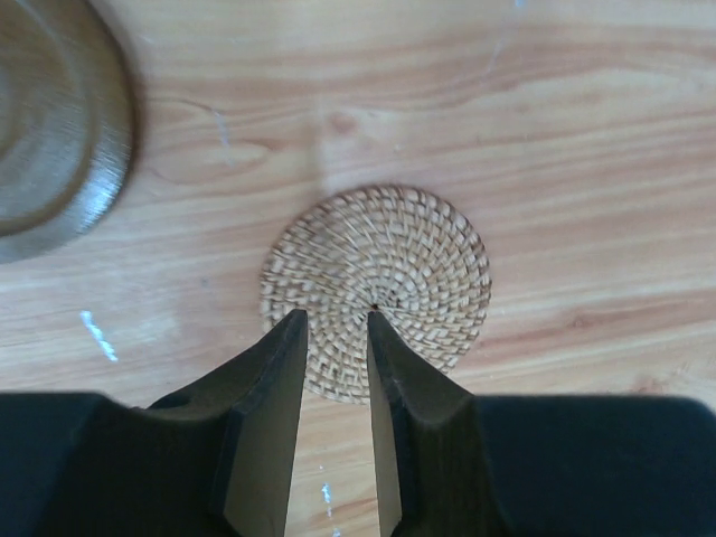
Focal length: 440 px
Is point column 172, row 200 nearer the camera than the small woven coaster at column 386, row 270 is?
yep
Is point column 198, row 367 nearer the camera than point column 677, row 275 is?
yep
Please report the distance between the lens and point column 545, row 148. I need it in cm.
19.1cm
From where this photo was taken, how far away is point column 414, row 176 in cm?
18.4cm
